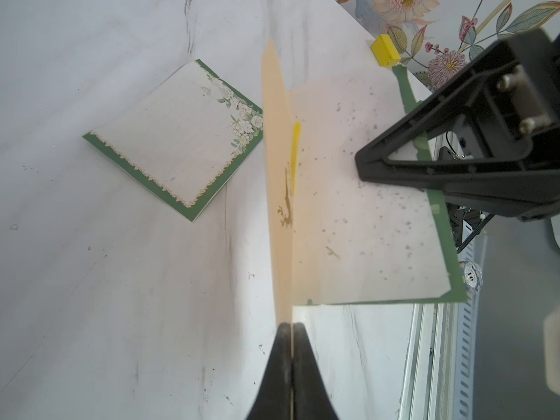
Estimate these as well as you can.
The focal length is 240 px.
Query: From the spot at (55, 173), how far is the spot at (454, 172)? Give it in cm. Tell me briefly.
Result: 30.5 cm or so.
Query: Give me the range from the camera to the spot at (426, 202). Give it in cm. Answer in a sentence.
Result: The camera is 10.7 cm from the spot at (426, 202).
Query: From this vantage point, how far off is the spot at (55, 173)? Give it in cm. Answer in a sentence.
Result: I'd estimate 22.3 cm.
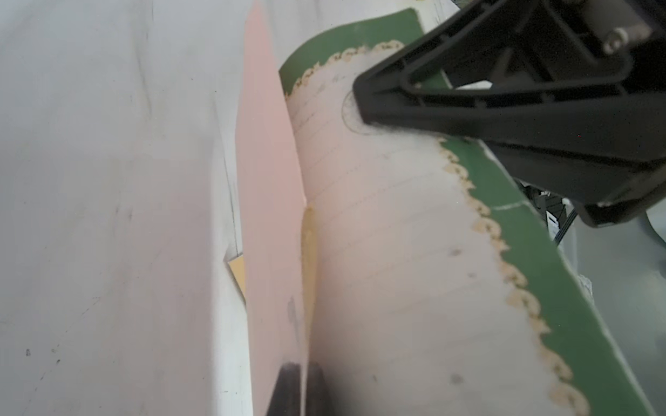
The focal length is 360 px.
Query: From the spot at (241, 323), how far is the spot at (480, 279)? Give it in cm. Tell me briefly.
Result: 18.6 cm or so.
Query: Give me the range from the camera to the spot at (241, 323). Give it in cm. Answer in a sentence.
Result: The camera is 23.8 cm from the spot at (241, 323).
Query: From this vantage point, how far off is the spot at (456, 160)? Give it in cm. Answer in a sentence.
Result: I'd estimate 9.9 cm.
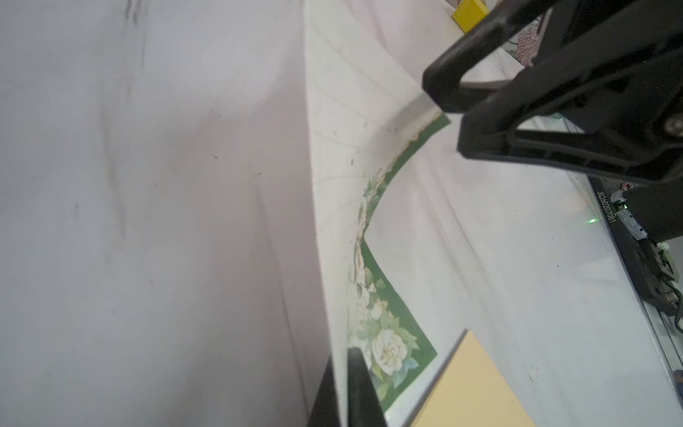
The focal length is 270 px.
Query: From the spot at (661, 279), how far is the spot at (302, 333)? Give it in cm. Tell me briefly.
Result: 38.5 cm or so.
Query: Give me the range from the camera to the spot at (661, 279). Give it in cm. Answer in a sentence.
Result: The camera is 27.4 cm from the spot at (661, 279).
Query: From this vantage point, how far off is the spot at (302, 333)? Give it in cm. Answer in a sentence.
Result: I'd estimate 10.6 cm.
